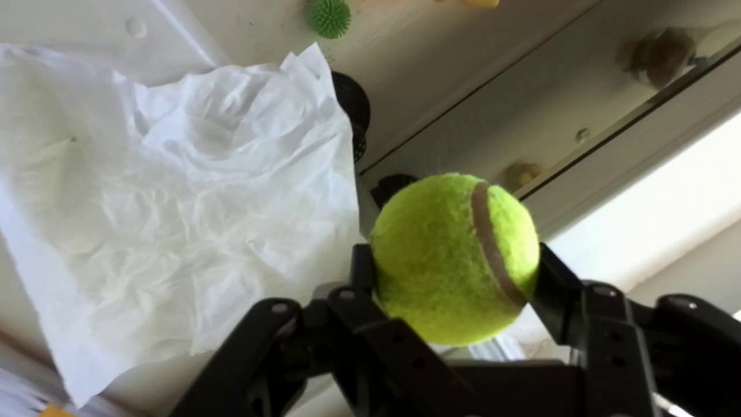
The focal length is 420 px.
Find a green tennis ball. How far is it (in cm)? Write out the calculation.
Location: (454, 238)
Edge pixels: (444, 175), (469, 343)
Span in the image = √((469 − 444)² + (343 − 175)²) = 170 px
Actual span ≈ 5.8 cm
Depth = focal length × actual span / span in the image = 420 × 5.8 / 170 = 14.3 cm
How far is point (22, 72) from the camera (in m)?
0.194
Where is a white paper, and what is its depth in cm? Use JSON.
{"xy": [178, 198], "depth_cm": 23.3}
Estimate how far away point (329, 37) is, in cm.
42.7
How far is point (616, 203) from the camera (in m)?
0.241
